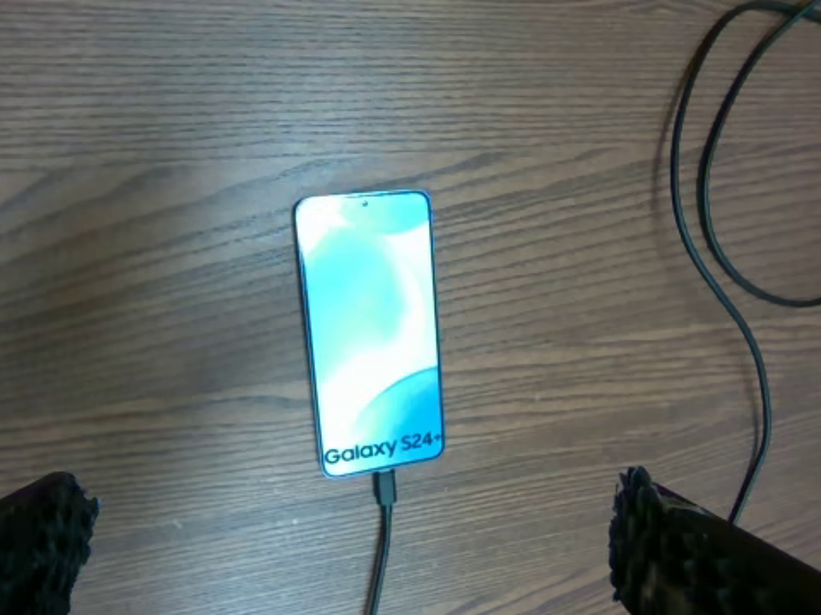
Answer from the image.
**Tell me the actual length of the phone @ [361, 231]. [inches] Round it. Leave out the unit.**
6

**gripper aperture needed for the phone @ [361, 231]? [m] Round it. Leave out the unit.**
0.08

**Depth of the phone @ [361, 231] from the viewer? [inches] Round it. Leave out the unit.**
12

